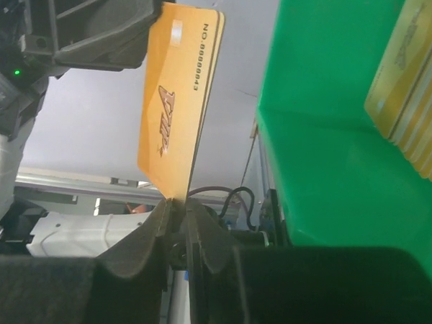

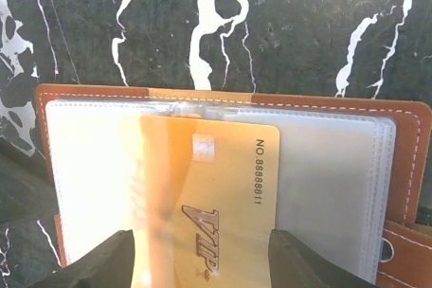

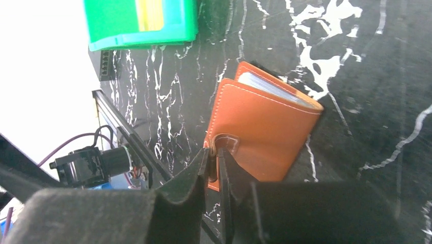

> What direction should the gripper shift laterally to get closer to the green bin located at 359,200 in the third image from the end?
Right
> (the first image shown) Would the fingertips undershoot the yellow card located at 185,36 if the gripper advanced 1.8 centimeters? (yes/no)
Yes
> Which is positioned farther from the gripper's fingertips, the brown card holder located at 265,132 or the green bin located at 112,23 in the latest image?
The green bin
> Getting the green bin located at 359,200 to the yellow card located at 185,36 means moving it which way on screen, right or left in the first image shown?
Left
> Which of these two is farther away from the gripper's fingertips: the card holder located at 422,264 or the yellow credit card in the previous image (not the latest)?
The card holder
